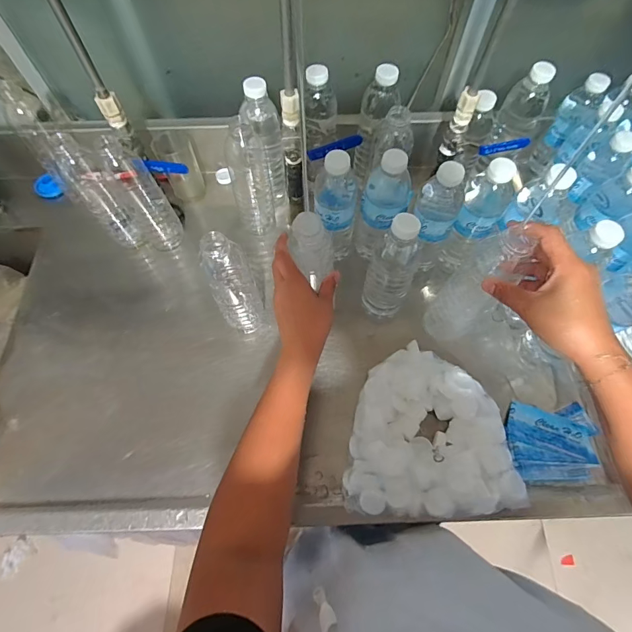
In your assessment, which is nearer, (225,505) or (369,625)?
(369,625)

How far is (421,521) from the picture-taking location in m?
0.468

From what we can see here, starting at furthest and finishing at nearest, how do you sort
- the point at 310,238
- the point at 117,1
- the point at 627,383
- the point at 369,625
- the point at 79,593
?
the point at 79,593, the point at 117,1, the point at 310,238, the point at 627,383, the point at 369,625

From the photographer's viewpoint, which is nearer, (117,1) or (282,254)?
(282,254)

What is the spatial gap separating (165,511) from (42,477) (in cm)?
17.9

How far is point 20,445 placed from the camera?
534 millimetres

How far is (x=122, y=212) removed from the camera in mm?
627

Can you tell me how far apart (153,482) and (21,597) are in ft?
3.839

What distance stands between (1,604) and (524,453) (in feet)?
5.240

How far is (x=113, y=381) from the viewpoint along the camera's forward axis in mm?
582

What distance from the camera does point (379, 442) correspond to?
0.472 m

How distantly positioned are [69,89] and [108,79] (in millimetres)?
82

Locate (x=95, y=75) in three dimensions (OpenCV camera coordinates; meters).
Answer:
(-0.285, -0.311, 0.490)

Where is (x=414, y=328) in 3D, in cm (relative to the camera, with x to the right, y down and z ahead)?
(15.1, 2.0, 58.1)

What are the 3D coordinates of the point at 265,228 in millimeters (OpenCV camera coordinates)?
(-90, -155, 672)

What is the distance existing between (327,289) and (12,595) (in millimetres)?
1511

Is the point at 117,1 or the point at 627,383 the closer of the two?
the point at 627,383

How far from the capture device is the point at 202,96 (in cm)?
71.8

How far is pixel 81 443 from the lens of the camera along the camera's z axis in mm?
538

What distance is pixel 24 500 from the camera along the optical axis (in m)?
0.504

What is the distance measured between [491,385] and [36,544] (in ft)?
4.881

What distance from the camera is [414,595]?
0.281m

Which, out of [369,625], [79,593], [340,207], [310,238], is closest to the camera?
[369,625]
